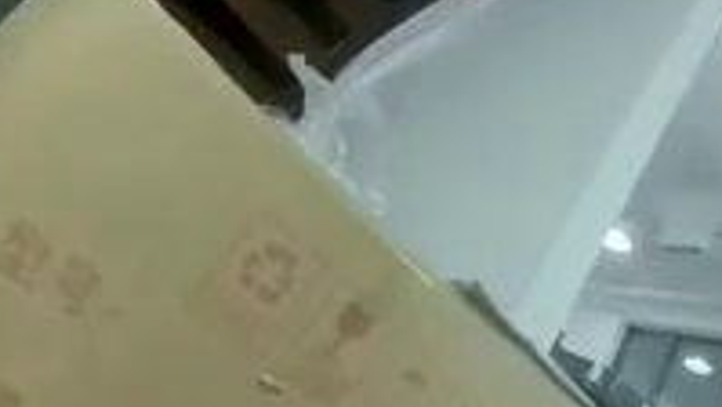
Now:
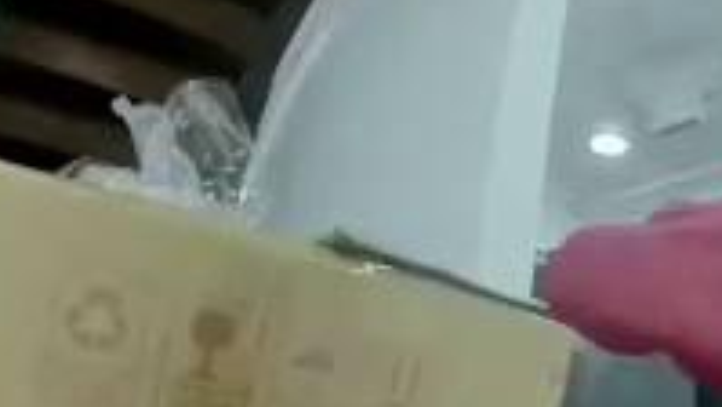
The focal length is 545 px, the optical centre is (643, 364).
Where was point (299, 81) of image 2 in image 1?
[387, 68]
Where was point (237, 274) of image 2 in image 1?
[391, 287]
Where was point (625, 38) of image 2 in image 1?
[674, 158]
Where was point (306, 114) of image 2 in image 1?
[384, 100]
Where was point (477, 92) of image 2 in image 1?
[561, 176]
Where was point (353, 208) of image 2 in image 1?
[398, 216]
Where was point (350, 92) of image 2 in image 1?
[433, 108]
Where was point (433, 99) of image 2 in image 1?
[516, 160]
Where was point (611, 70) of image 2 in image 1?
[649, 180]
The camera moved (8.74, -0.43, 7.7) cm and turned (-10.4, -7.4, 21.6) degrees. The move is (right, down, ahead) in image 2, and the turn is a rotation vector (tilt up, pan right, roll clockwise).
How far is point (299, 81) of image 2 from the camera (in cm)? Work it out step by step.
Match in image 1: (387, 68)
Lens distortion: too large to triangulate
Depth by eye: about 158.5 cm
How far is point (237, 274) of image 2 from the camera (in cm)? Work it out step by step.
Match in image 1: (391, 287)
Lens distortion: too large to triangulate
Depth by eye: about 25.9 cm
